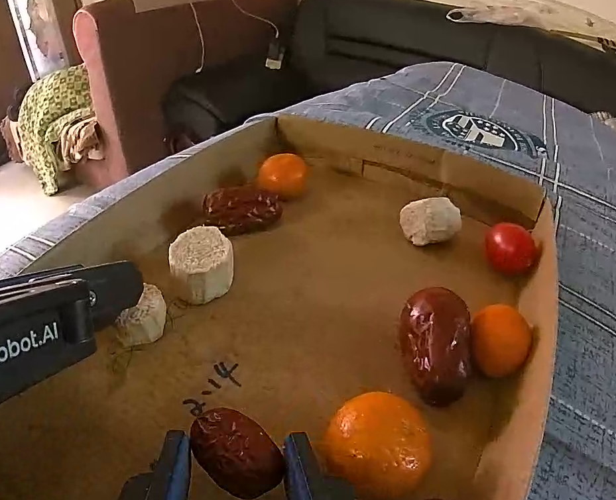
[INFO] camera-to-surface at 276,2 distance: 1.529 m.
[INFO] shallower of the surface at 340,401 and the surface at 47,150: The surface at 340,401.
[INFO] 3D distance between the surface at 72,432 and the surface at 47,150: 2.031 m.
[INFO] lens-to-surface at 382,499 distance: 0.107 m.
